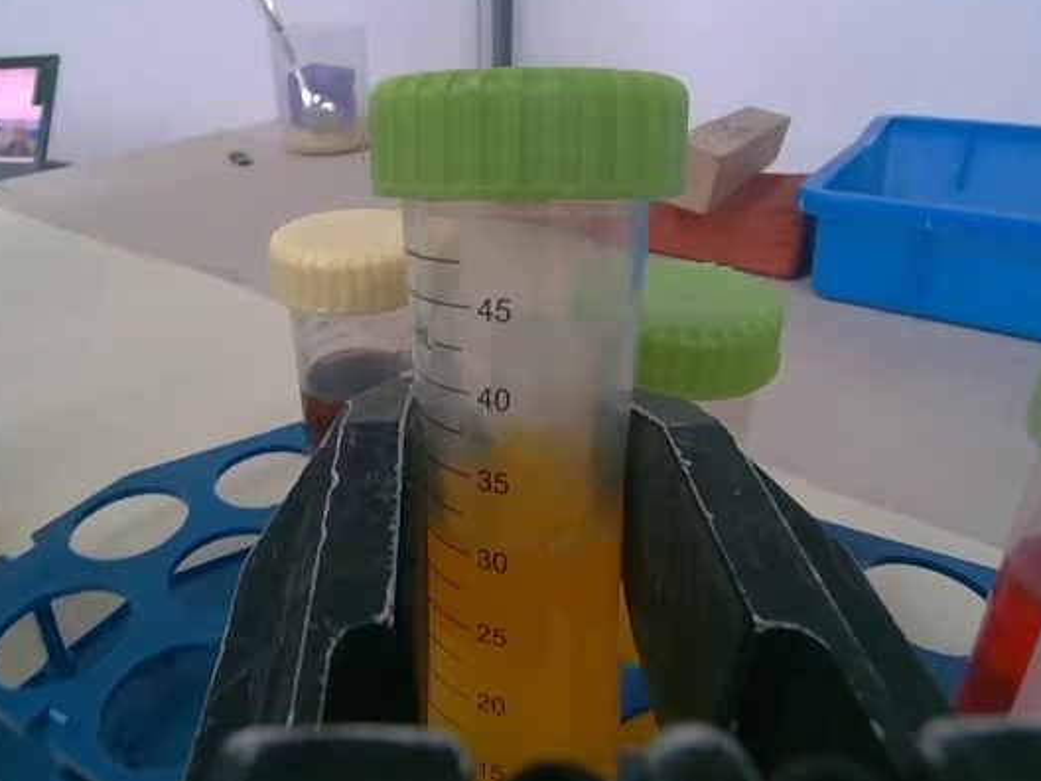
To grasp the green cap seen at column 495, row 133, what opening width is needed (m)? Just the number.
0.012
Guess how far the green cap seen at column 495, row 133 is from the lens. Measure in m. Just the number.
0.070
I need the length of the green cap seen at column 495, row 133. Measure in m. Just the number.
0.031
